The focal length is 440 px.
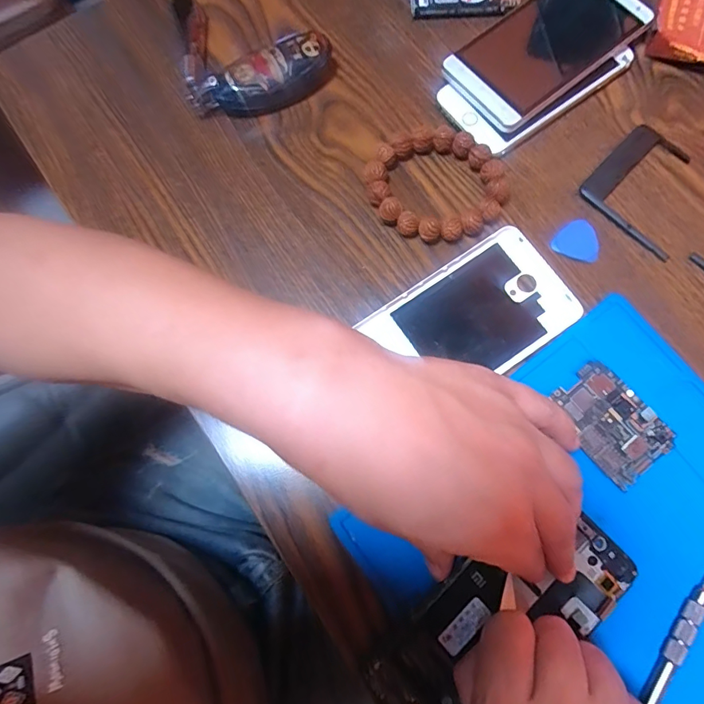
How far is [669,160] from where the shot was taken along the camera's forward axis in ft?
0.950

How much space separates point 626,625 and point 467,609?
0.086m

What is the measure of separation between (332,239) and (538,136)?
161 mm

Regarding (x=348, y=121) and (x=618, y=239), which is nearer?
(x=618, y=239)

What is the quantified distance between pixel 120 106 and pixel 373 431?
323 millimetres

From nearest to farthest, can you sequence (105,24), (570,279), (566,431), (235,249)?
1. (566,431)
2. (570,279)
3. (235,249)
4. (105,24)

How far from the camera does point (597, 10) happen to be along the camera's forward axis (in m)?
0.364

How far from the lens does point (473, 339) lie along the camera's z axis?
27.3cm

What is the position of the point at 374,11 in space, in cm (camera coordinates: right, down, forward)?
(1.9, -25.9, 34.4)

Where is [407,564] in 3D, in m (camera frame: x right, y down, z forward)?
(0.032, 0.120, 0.243)

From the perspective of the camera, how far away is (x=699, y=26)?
297 millimetres

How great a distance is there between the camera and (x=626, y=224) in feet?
0.926

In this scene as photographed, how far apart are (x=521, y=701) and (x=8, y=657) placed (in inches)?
10.85

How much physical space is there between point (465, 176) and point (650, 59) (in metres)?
0.167

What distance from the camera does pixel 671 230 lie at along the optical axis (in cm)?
27.9

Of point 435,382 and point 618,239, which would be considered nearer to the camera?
point 435,382

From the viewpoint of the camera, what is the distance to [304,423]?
0.557ft

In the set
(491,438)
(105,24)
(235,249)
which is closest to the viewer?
(491,438)

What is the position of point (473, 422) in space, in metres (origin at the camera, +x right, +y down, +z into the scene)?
(0.051, 0.030, 0.180)

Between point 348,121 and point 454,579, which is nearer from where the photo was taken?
point 454,579

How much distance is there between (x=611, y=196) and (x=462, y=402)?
0.677 feet

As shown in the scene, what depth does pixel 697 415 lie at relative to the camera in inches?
9.74

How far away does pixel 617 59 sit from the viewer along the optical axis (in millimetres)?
300
